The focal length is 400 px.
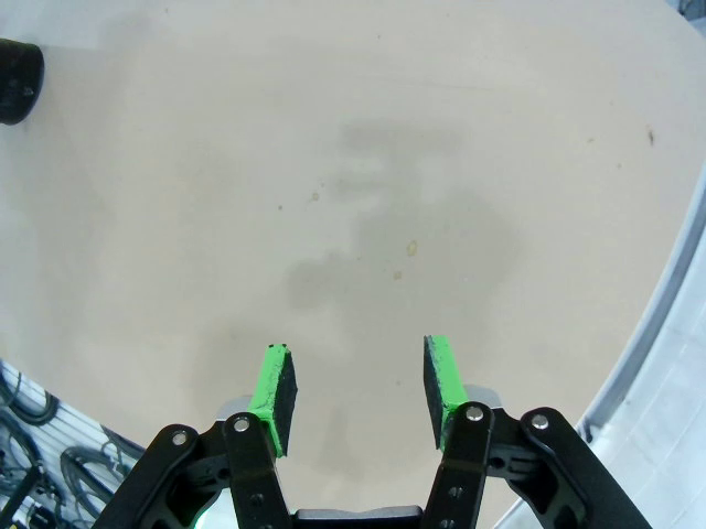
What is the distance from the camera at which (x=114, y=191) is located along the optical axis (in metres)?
0.28

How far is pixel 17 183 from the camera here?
272 millimetres

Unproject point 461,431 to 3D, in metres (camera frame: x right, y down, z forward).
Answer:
(0.028, 0.042, 0.097)

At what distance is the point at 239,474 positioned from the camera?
3.48 inches

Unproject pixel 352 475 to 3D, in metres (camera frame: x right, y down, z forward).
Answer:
(-0.001, 0.193, 0.346)

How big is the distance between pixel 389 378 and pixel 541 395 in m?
0.14

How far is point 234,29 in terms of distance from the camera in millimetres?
245

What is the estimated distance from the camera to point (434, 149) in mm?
268

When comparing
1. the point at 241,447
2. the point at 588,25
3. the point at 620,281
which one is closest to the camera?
the point at 241,447

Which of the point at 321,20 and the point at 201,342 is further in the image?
the point at 201,342

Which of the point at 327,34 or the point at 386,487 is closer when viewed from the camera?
the point at 327,34

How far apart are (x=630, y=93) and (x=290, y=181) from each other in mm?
286

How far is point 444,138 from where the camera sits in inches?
10.47

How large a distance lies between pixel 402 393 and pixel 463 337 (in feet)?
0.23

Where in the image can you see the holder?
(20,66)

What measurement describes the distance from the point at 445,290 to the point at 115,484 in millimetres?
631

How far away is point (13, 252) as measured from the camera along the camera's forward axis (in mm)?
289

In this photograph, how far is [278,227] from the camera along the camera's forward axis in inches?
11.18
